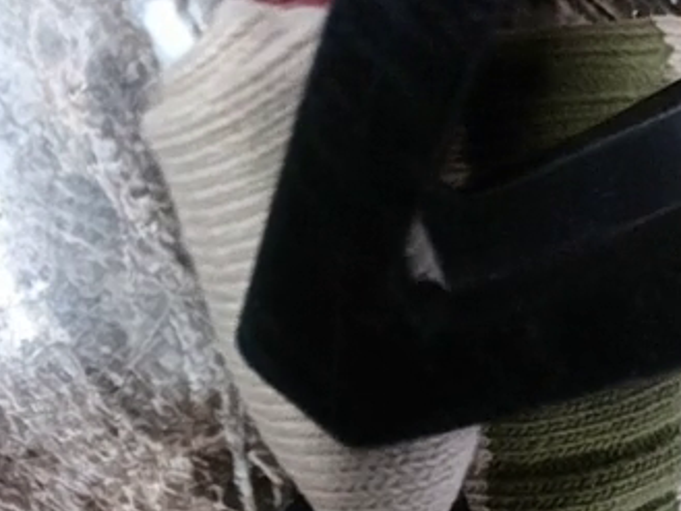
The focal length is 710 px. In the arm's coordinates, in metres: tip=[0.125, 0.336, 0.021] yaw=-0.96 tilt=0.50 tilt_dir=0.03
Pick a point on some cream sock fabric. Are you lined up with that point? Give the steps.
Cream sock fabric: pixel (216, 125)
Going straight down, the gripper lands at: (374, 477)
Offset right in the picture ≈ -0.017 m
Offset up in the picture ≈ 0.041 m
Picture right, in the arm's axes = (cos(yaw), sin(yaw)) = (cos(-0.96), sin(-0.96)) = (0.574, -0.819)
Picture up, in the arm's axes = (-sin(yaw), cos(yaw)) = (0.819, 0.574)
Move = offset right × picture right + offset up × picture up = -0.017 × (0.574, -0.819) + 0.041 × (0.819, 0.574) = (0.024, 0.037) m
Target = tip + move = (0.125, 0.336) + (0.024, 0.037) = (0.149, 0.373) m
Length of the move = √(0.024² + 0.037²) = 0.044 m
Lined up (within 0.02 m)? 0.044 ≥ 0.02, so no
